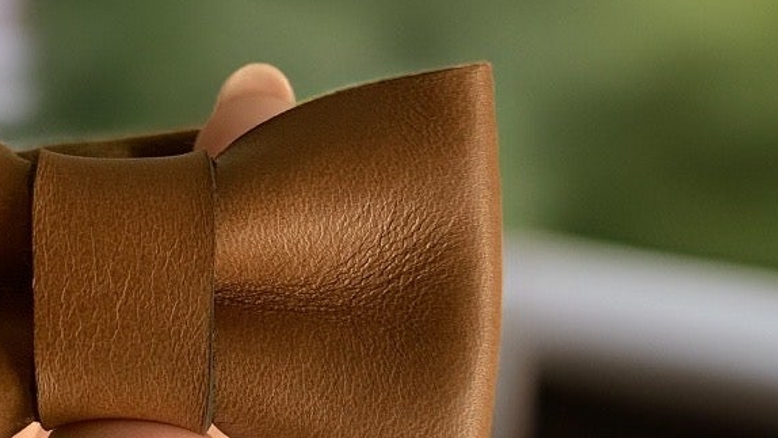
depth of the bow center knot at (122,288)
Use a full sentence.
The photo places the bow center knot at (122,288) at a depth of 22.3 centimetres.
Can you tell how far the leather bow tie at (113,284) is from the camera? Use a full sentence.
From the lens, the leather bow tie at (113,284) is about 22.3 centimetres away.
Depth of pixel (153,410) from the viewer? Use a full sentence.
Measured from the camera, pixel (153,410) is 22.7 centimetres away.
Can you tell how far pixel (342,219) is from the camera? Use a full sentence.
Seen from the camera, pixel (342,219) lies at a depth of 23.5 centimetres.
From where this photo was taken, how far away is pixel (292,347)? Use a full sentence.
From where the picture was taken, pixel (292,347) is about 23.6 centimetres away.
What distance is pixel (241,323) from the camera at? Use a full sentence.
In camera coordinates, pixel (241,323) has a depth of 23.7 centimetres.
